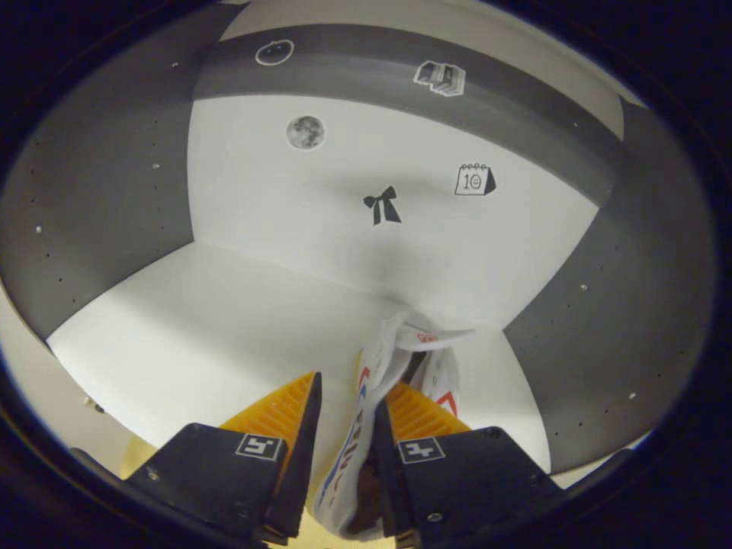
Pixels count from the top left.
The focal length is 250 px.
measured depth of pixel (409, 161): 19.8 cm.
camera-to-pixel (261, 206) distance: 25.1 cm.
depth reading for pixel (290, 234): 27.3 cm.
